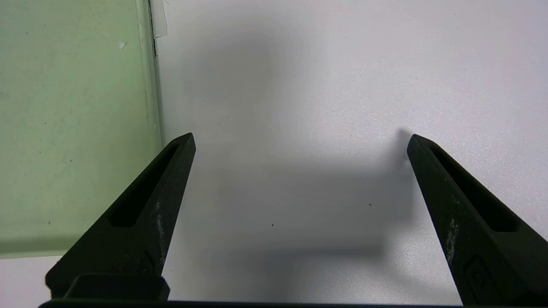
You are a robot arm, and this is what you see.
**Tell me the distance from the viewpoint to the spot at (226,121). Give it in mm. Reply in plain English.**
From where the picture was taken, the spot at (226,121) is about 145 millimeters away.

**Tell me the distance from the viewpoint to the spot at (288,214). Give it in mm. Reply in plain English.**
From where the picture was taken, the spot at (288,214) is about 140 millimeters away.

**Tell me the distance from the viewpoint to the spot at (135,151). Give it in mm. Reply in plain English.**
From where the picture was taken, the spot at (135,151) is about 150 millimeters away.

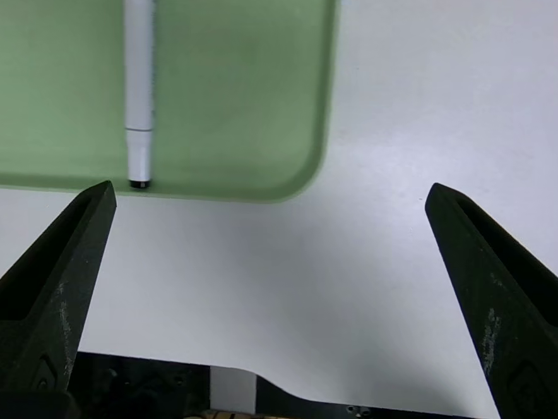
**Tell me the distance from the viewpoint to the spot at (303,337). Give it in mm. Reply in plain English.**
From where the picture was taken, the spot at (303,337) is about 292 millimeters away.

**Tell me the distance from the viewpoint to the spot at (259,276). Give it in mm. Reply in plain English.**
From where the picture was taken, the spot at (259,276) is about 280 millimeters away.

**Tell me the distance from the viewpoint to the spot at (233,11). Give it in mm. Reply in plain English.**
From where the picture was taken, the spot at (233,11) is about 227 millimeters away.

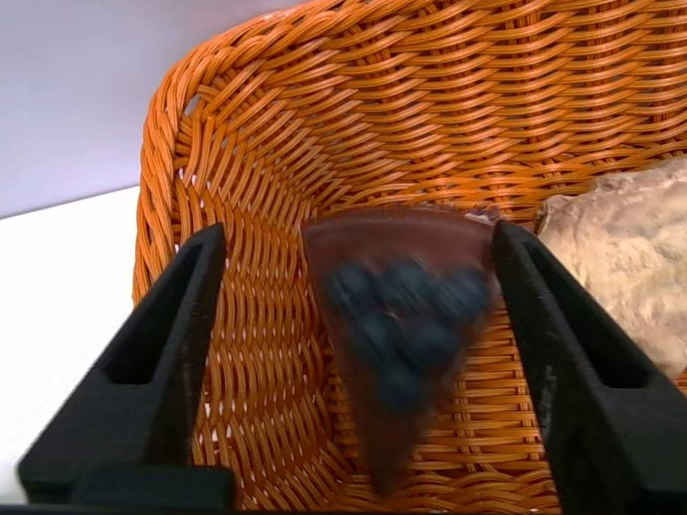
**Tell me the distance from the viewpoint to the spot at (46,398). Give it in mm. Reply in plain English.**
From where the picture was taken, the spot at (46,398) is about 270 millimeters away.

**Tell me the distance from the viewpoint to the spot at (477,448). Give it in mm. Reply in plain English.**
From where the picture was taken, the spot at (477,448) is about 206 millimeters away.

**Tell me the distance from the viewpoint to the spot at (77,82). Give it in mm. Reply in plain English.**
From where the picture was taken, the spot at (77,82) is about 229 millimeters away.

